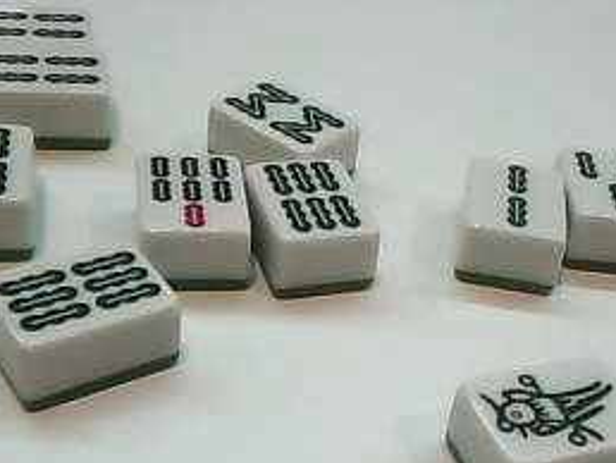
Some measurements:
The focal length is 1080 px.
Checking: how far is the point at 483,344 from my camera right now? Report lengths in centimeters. 32.1 cm.
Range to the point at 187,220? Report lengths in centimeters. 31.9 cm.
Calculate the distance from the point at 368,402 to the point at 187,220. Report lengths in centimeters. 7.6 cm.
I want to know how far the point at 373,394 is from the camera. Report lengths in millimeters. 298 mm.
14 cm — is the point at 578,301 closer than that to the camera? No.
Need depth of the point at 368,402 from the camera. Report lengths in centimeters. 29.5 cm.
